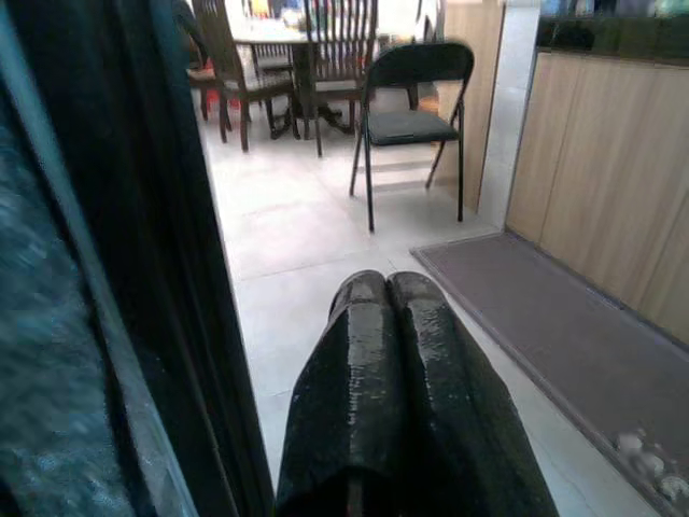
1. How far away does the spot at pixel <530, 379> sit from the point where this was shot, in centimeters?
Around 109.8cm
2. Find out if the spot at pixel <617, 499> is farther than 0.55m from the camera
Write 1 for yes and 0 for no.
1
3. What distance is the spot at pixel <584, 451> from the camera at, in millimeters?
Around 940mm
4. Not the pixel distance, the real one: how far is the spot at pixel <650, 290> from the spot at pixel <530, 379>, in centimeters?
Around 49.8cm
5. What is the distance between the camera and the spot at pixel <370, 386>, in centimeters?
Around 6.0cm
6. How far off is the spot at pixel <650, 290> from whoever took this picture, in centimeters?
Around 126.2cm
